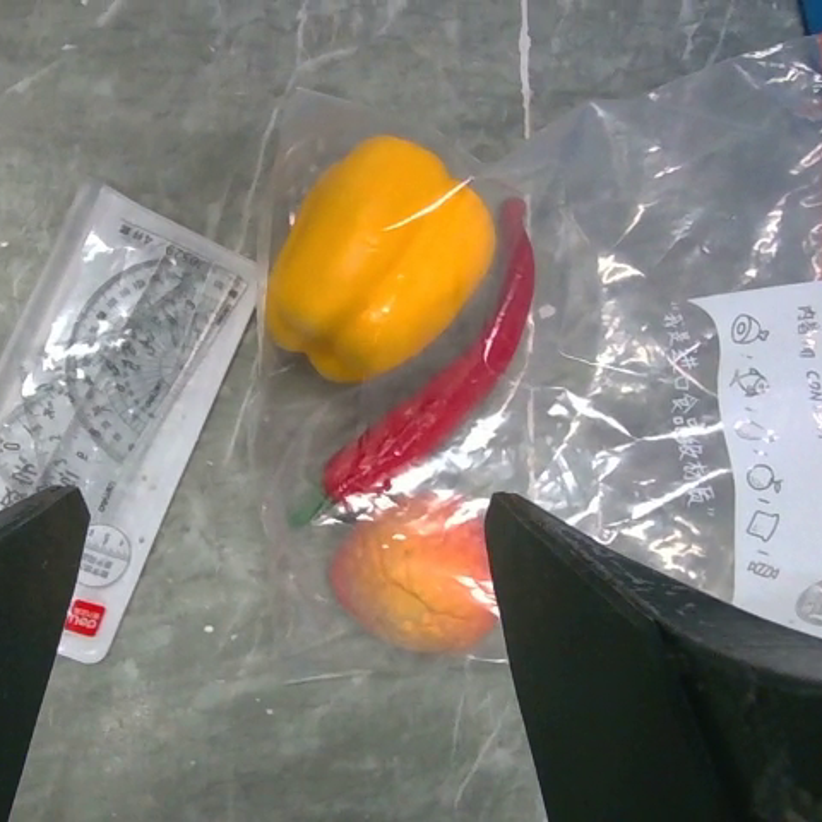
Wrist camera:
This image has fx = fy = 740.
Measure the width of the pepper at [382, 261] from the image. (in centimetres)
Approx. 7 centimetres.
Estimate depth: the pepper at [382, 261]. (in centimetres)
Approx. 26 centimetres.
Judging from the image, how far is the peach at [408, 565] from the pepper at [382, 261]? (in centimetres)
Approx. 11 centimetres.
